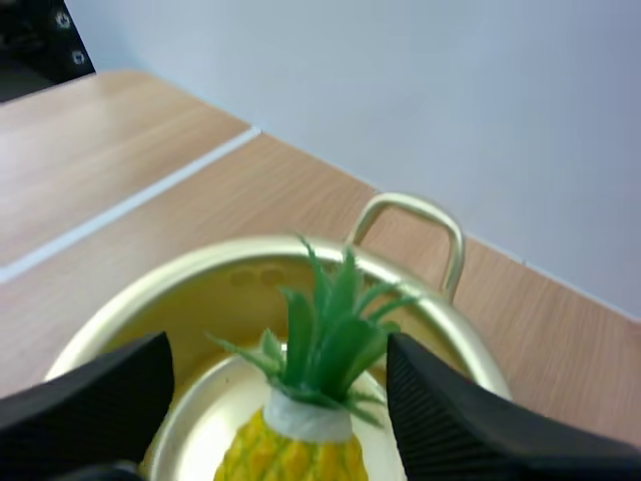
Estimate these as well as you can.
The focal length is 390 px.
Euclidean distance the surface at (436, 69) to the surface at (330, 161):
13.0 cm
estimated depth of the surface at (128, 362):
9.1 cm
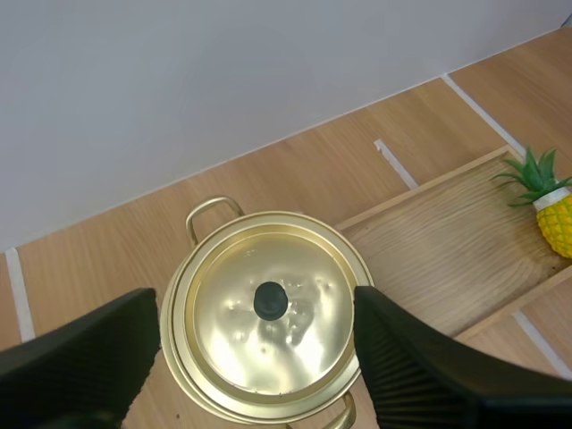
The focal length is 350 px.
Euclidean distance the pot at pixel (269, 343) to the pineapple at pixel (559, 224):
31.9 cm
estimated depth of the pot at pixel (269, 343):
27.0 cm
